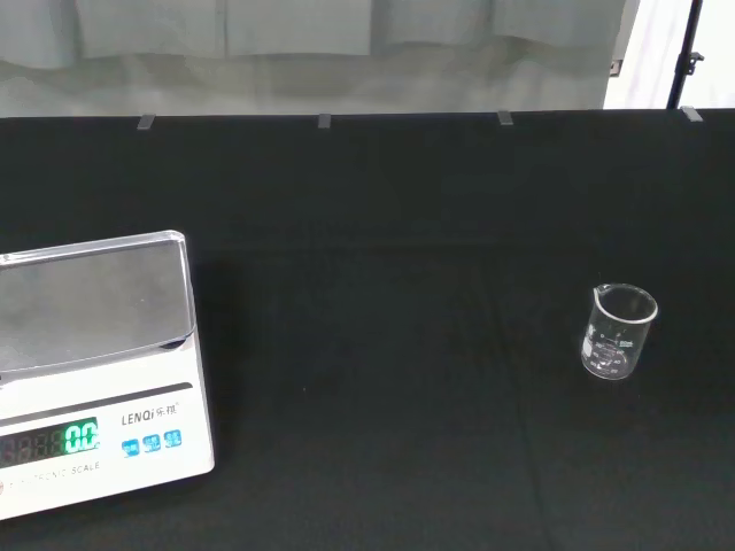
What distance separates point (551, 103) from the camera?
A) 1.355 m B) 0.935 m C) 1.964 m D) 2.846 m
A)
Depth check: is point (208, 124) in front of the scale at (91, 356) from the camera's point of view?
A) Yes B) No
B)
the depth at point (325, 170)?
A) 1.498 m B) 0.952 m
B)
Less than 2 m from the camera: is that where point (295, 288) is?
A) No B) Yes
B)
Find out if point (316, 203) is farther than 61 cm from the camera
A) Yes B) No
A)
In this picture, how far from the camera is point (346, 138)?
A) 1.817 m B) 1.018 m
B)
